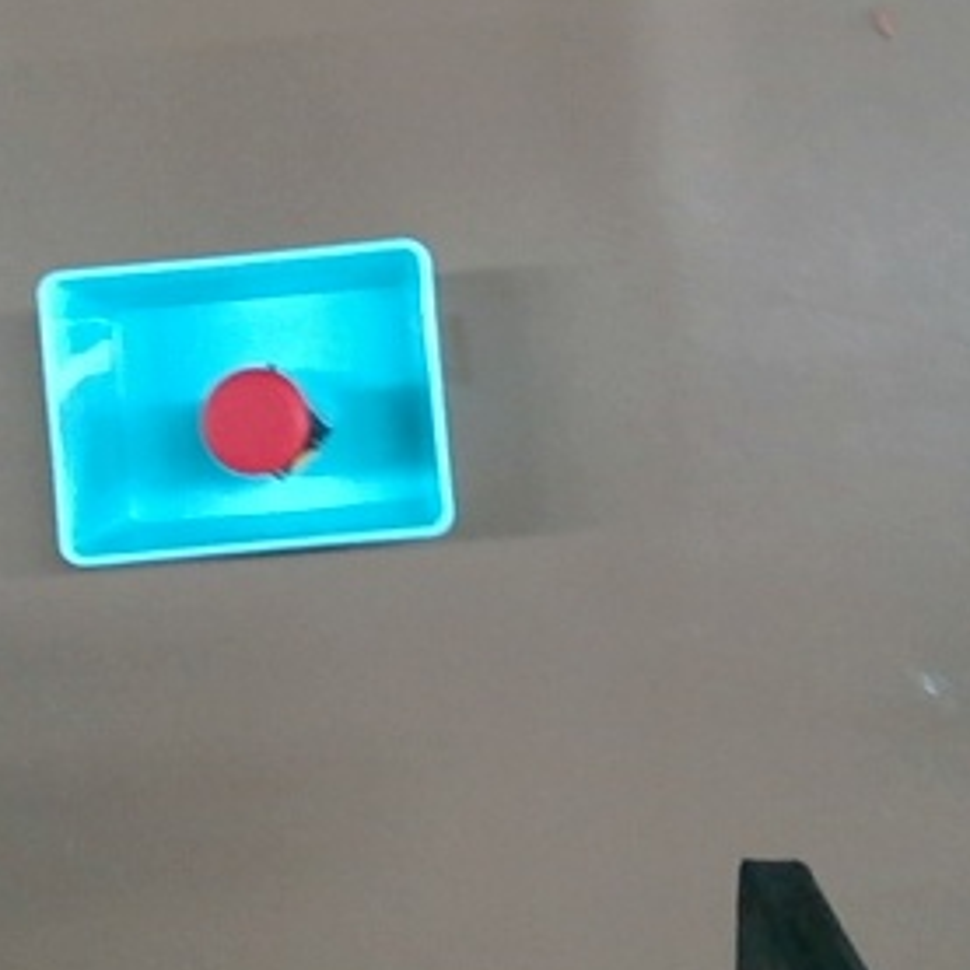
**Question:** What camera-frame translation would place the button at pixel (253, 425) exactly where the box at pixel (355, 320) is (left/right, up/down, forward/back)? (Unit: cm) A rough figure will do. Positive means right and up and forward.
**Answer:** 3, 4, 8

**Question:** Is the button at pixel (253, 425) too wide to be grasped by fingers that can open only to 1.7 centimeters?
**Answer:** Yep

